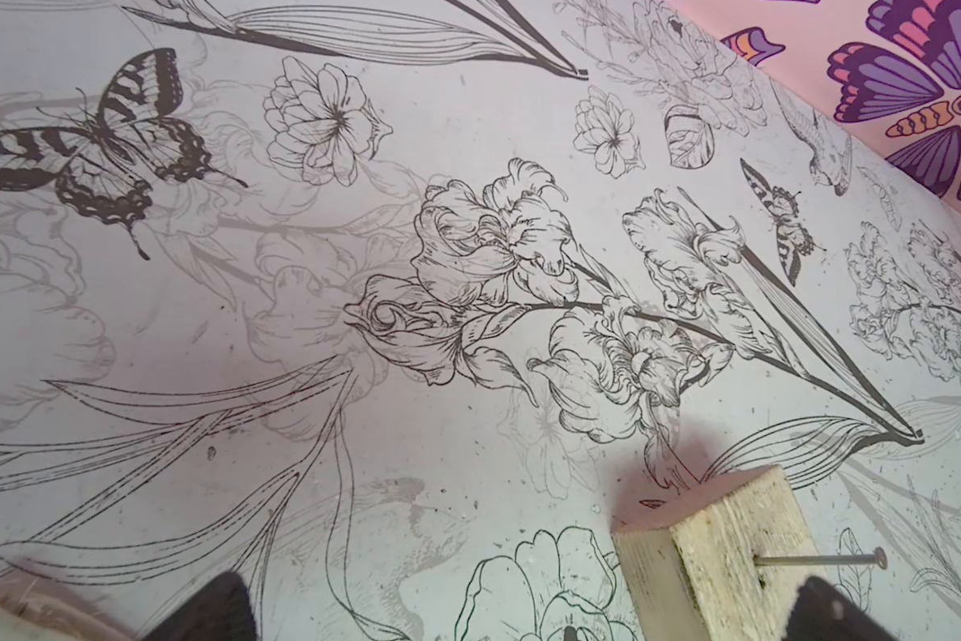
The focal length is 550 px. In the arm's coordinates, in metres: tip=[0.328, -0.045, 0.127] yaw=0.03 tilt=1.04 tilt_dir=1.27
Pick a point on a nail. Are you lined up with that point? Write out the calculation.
Nail: at (762, 561)
Going straight down, the gripper lands at: (355, 605)
Gap right in the picture ≈ 0.158 m
Gap up in the picture ≈ 0.014 m
Picture right, in the arm's axes = (cos(yaw), sin(yaw)) = (cos(0.03), sin(0.03)) = (1.000, 0.030)
Picture up, in the arm's axes = (-sin(yaw), cos(yaw)) = (-0.030, 1.000)
Move = gap right · picture right + gap up · picture up = 0.158 · (1.000, 0.030) + 0.014 · (-0.030, 1.000) = (0.158, 0.019) m
Goal = tip + move = (0.328, -0.045) + (0.158, 0.019) = (0.486, -0.026) m
Distance to move = √(0.158² + 0.019²) = 0.159 m
Lined up (within 0.02 m)? 0.159 ≥ 0.02, so no
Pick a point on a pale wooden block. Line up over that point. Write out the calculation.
Pale wooden block: at (714, 605)
Going straight down, the gripper lands at: (355, 605)
Gap right in the picture ≈ 0.128 m
Gap up in the picture ≈ -0.001 m
Picture right, in the arm's axes = (cos(yaw), sin(yaw)) = (cos(0.03), sin(0.03)) = (1.000, 0.030)
Picture up, in the arm's axes = (-sin(yaw), cos(yaw)) = (-0.030, 1.000)
Move = gap right · picture right + gap up · picture up = 0.128 · (1.000, 0.030) + (-0.001) · (-0.030, 1.000) = (0.128, 0.003) m
Goal = tip + move = (0.328, -0.045) + (0.128, 0.003) = (0.456, -0.042) m
Distance to move = √(0.128² + 0.003²) = 0.128 m
Already lined up (within 0.02 m)? 0.128 ≥ 0.02, so no
